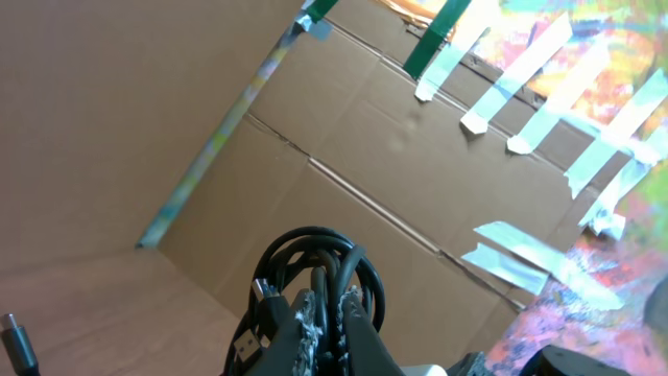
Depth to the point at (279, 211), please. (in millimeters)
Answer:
852 millimeters
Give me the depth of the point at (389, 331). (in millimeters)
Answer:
795 millimeters
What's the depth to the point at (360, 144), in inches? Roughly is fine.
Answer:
33 inches
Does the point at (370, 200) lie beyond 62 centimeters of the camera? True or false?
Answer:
true
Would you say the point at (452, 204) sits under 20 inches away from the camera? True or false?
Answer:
false
